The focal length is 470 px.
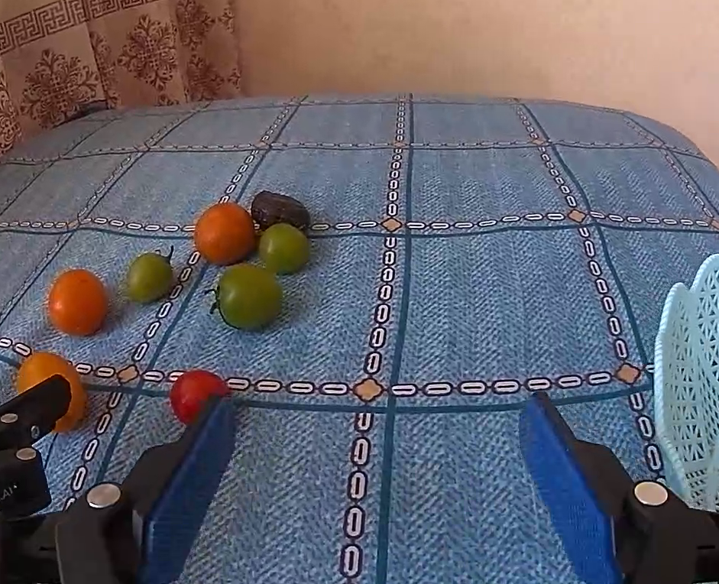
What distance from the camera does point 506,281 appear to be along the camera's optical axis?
257 mm

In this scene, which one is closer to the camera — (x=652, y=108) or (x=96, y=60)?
(x=96, y=60)

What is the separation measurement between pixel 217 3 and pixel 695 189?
107.1 cm

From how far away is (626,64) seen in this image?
0.916m

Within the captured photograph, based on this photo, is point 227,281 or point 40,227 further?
point 40,227

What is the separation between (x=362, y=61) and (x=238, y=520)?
1106 mm

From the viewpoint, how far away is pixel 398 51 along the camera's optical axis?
102.6cm

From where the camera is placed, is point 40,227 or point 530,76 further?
point 530,76

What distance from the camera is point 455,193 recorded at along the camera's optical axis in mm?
329

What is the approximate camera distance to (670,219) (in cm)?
28.7

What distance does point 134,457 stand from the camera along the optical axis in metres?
0.187

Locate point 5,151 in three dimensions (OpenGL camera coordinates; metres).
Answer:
(-0.473, 0.182, -0.473)

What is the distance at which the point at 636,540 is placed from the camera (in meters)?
0.062

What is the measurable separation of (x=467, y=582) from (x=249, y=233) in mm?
223

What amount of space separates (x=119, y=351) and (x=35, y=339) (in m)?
0.064

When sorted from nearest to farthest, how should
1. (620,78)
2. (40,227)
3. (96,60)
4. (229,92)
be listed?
1. (40,227)
2. (96,60)
3. (620,78)
4. (229,92)

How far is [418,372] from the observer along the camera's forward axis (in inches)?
8.58

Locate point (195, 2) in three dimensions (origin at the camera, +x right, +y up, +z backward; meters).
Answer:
(-0.399, 0.687, -0.919)

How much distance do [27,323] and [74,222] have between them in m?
0.122

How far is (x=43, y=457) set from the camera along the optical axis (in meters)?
0.184

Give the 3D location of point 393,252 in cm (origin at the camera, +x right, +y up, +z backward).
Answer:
(2.1, 2.4, -28.8)

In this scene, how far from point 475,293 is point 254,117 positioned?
1.128 ft

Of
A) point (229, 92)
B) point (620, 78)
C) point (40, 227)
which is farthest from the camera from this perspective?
point (229, 92)
